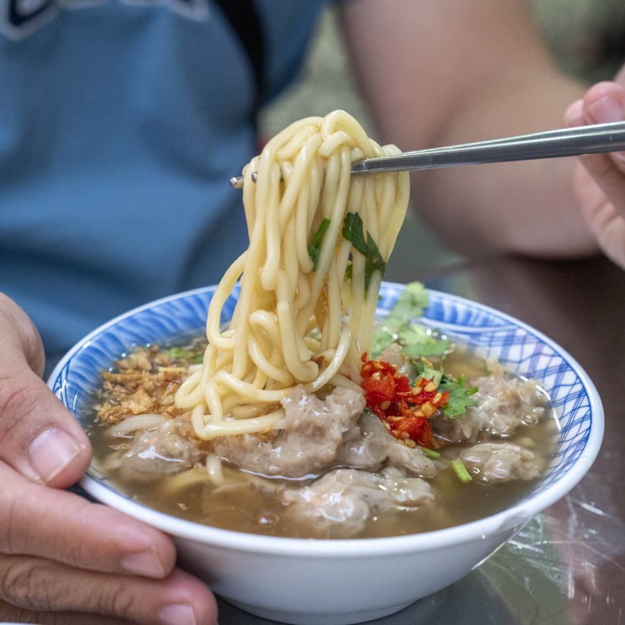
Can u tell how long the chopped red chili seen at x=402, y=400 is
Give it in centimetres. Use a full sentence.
The actual length of the chopped red chili seen at x=402, y=400 is close to 3.3cm.
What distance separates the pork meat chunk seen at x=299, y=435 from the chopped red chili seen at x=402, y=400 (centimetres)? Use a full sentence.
A string stretched from the pork meat chunk seen at x=299, y=435 to the chopped red chili seen at x=402, y=400 would measure 3.9cm.
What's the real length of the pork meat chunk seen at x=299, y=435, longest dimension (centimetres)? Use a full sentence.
From one end to the other, the pork meat chunk seen at x=299, y=435 is roughly 3.9cm.
